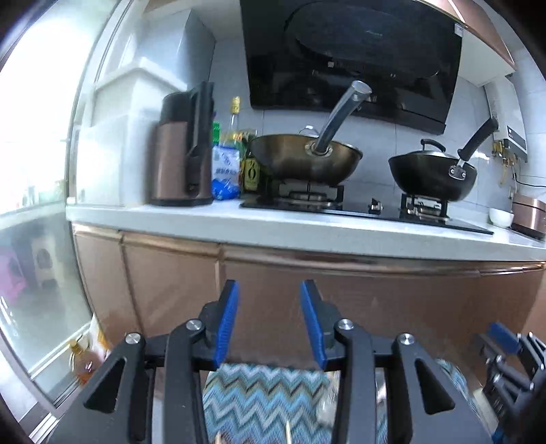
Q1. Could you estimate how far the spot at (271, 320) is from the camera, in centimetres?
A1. 37.4 cm

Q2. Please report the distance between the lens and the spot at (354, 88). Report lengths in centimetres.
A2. 21.6 cm

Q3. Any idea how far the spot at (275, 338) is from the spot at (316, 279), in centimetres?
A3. 15.9 cm

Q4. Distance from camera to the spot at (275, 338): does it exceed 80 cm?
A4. Nope

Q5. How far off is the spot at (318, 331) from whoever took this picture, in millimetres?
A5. 75 mm

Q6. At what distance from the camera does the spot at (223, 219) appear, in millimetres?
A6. 334 mm

